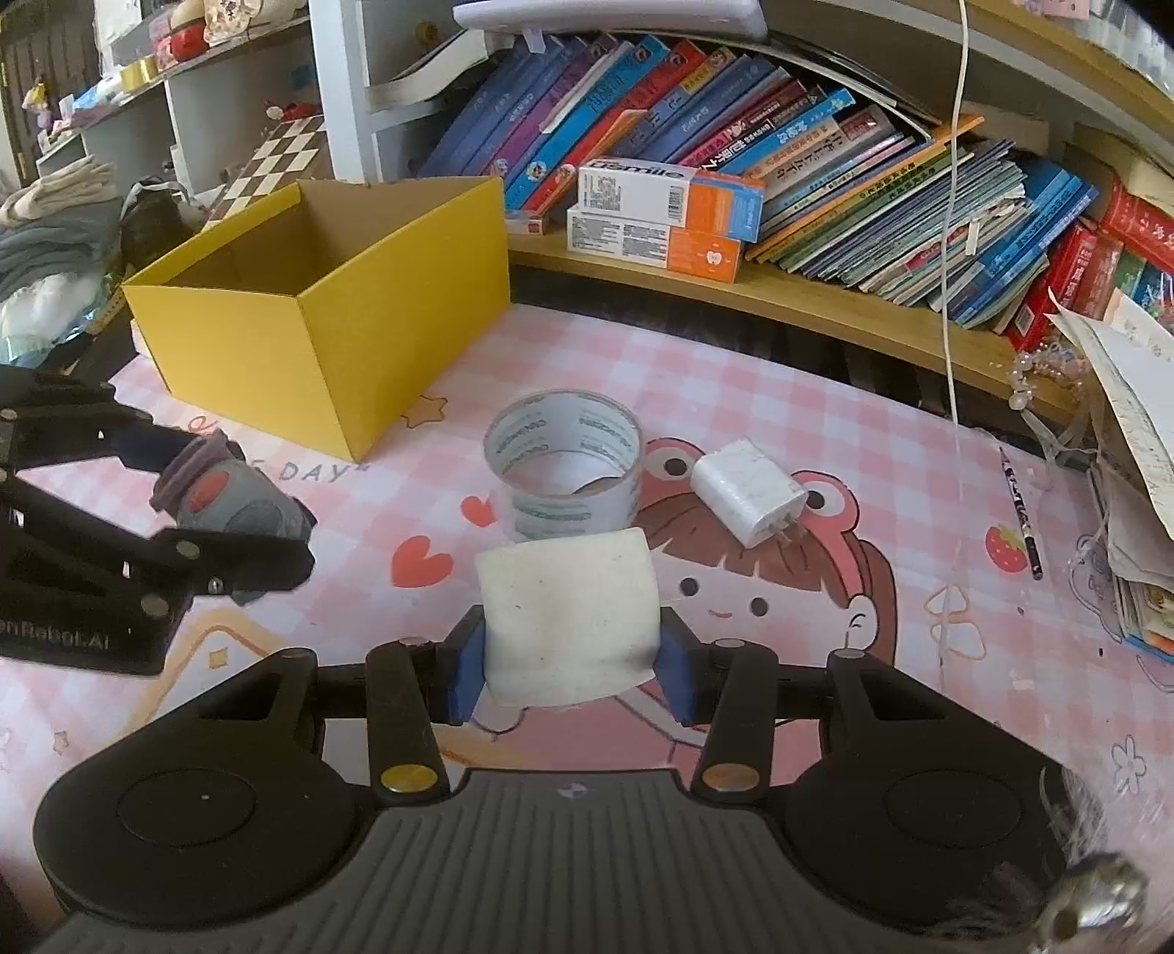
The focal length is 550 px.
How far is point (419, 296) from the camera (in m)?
0.329
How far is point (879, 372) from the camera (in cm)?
50.6
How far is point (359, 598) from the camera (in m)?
0.259
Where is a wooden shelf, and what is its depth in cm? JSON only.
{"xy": [808, 294], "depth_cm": 39.7}
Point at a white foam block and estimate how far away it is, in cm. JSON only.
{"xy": [569, 613], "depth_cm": 13.0}
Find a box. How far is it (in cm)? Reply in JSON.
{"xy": [331, 294], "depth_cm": 25.5}
